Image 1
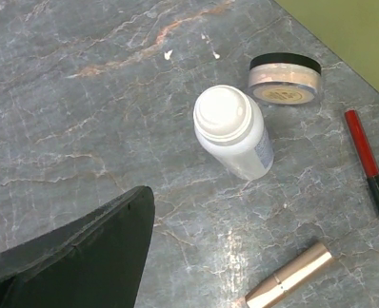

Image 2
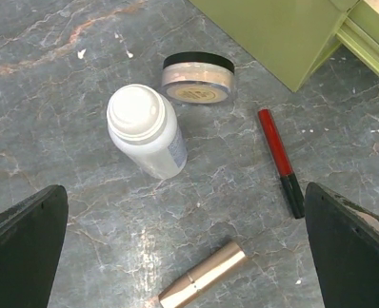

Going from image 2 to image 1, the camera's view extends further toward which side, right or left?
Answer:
Left.
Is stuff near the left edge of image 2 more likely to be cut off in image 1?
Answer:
No.
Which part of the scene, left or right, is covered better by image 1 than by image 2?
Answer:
Left.
